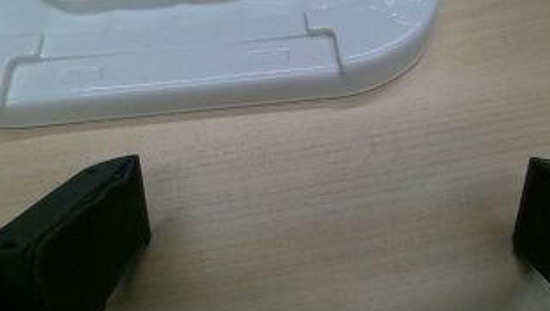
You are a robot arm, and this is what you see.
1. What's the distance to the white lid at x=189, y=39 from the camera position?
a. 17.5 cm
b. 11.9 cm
b
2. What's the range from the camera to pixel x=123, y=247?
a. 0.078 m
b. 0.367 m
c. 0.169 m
a
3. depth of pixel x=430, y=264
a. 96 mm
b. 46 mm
a
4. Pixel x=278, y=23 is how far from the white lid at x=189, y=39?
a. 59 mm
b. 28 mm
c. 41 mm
b
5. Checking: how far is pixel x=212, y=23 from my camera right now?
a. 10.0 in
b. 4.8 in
b
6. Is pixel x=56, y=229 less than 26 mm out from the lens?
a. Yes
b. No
b
